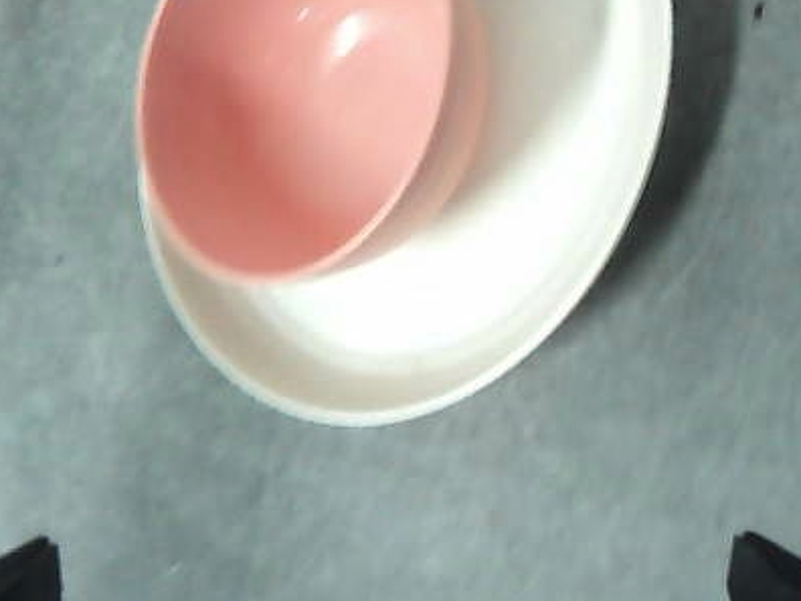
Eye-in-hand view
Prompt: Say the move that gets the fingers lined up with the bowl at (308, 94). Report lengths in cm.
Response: 3.1 centimeters to the left; 3.8 centimeters up

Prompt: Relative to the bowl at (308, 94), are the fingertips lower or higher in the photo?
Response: lower

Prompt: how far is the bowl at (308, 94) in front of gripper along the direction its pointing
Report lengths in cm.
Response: 23.2 centimeters

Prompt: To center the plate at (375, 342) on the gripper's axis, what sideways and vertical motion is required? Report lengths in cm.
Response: 0.7 centimeters to the left; 3.7 centimeters down

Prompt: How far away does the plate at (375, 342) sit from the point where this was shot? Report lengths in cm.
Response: 30.5 centimeters

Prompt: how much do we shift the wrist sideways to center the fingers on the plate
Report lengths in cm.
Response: 0.7 centimeters to the left

